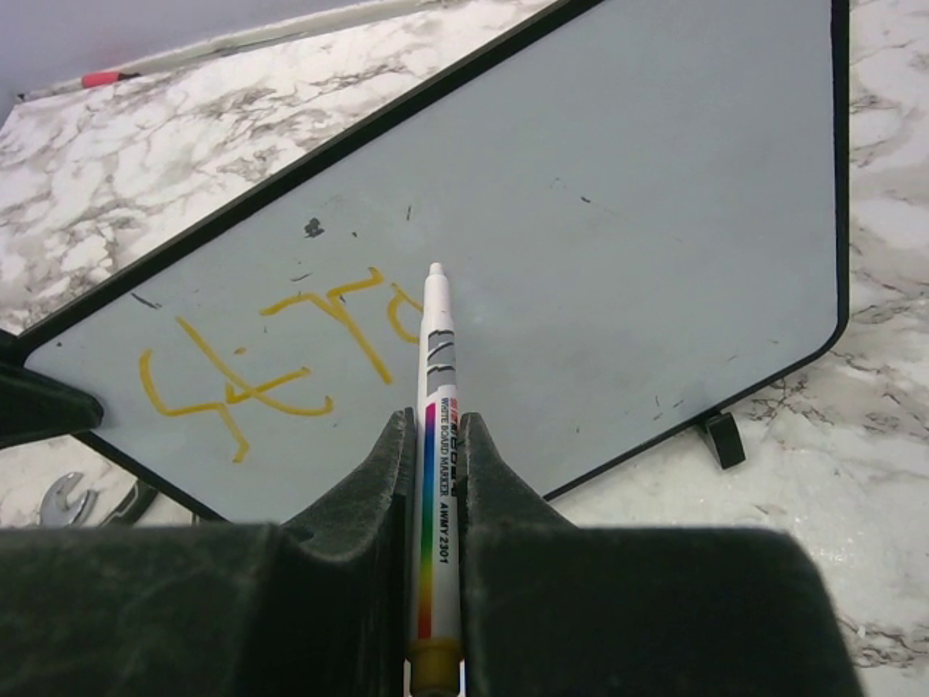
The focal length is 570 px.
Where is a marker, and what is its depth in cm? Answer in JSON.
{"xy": [433, 598], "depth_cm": 9.3}
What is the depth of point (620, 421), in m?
0.272
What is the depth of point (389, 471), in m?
0.105
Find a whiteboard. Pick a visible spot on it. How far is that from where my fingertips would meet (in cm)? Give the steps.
Where the fingertips would meet: pixel (446, 427), depth ~ 14.9 cm
Whiteboard: pixel (617, 192), depth ~ 19.7 cm
Forward = object depth - fingertip depth = 19.7 - 14.9 = 4.8 cm
Right of the fingertips ~ 5.7 cm
Down from the fingertips ~ -7.5 cm
Straight-line distance = sqrt(forward**2 + right**2 + down**2) = sqrt(4.8**2 + 5.7**2 + (-7.5)**2) = 10.6 cm
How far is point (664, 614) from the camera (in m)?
0.032
